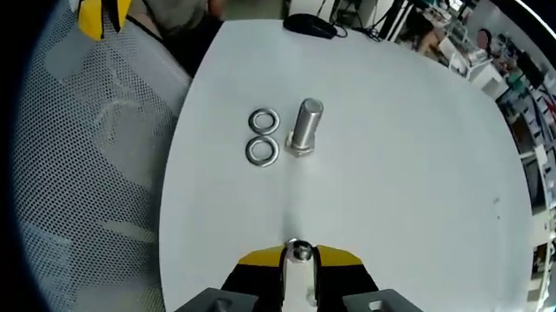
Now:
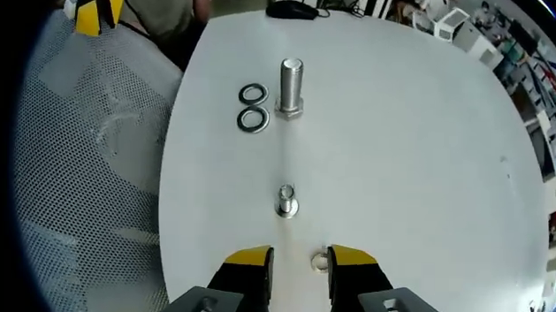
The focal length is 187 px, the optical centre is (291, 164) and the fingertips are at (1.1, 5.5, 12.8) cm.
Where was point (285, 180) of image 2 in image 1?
[292, 218]
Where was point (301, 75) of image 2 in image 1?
[319, 118]
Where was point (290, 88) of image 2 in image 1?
[305, 130]
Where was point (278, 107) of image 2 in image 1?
[288, 142]
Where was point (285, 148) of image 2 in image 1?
[293, 187]
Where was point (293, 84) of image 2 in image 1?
[310, 127]
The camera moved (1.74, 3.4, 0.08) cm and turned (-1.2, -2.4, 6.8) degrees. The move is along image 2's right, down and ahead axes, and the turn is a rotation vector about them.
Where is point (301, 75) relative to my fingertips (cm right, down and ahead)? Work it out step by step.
Same point in image 1: (319, 118)
Lens distortion: too large to triangulate
Depth ≈ 15.4 cm
Right of the camera ≈ 0.9 cm
Down from the camera ≈ -7.9 cm
Offset = (right, down, depth) − fingertips = (0.9, -7.9, 15.4) − (1.1, 5.5, 12.8) = (-0.2, -13.4, 2.6) cm
If I closed now, would that point be between the fingertips? no
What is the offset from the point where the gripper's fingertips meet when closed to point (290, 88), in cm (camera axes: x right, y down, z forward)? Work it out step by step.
Same point in image 1: (305, 130)
Lens distortion: too large to triangulate
Depth ≈ 16.4 cm
Right of the camera ≈ -0.1 cm
Down from the camera ≈ -7.0 cm
Offset = (right, down, depth) − fingertips = (-0.1, -7.0, 16.4) − (1.1, 5.5, 12.8) = (-1.2, -12.5, 3.6) cm
If I closed now, would that point be between the fingertips? no
